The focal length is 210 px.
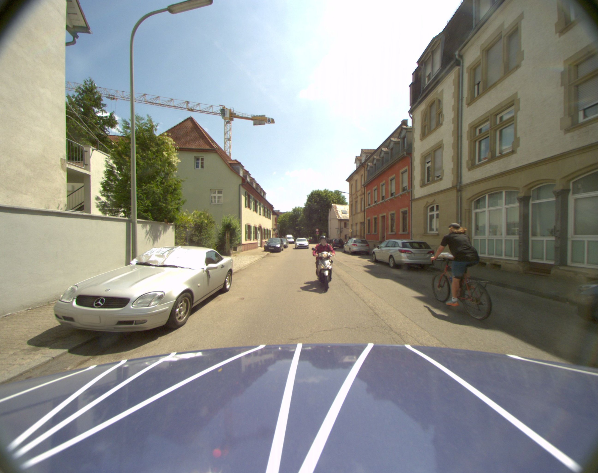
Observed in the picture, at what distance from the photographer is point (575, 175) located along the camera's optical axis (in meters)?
6.57

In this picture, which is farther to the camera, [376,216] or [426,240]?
[376,216]

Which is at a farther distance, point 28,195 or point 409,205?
point 409,205

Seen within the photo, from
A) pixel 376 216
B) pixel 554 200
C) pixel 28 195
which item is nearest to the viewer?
pixel 28 195

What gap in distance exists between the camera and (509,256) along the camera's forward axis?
8.92m

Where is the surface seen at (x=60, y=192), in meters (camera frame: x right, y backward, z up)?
(-8.23, -7.20, 1.60)

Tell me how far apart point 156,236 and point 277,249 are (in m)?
14.2

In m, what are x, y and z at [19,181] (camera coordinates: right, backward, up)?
(-8.10, -6.06, 1.64)

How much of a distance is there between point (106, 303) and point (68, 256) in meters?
3.09

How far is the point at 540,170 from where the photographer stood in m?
7.52

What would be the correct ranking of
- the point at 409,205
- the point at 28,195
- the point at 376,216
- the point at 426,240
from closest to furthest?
the point at 28,195 < the point at 426,240 < the point at 409,205 < the point at 376,216

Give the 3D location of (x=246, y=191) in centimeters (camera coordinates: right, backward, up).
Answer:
(-559, -2195, 498)

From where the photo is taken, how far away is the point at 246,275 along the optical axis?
9.49 metres

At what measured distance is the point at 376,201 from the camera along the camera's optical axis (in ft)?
79.5

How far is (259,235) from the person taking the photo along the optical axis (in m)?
29.2

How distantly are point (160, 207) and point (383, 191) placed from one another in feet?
66.3

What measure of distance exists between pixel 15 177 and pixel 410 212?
64.6 feet

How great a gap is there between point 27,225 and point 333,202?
2137 inches

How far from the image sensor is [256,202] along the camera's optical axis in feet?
87.4

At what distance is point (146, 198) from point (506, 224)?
47.4ft

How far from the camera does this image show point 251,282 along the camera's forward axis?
7.93 meters

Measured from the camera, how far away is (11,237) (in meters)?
3.84
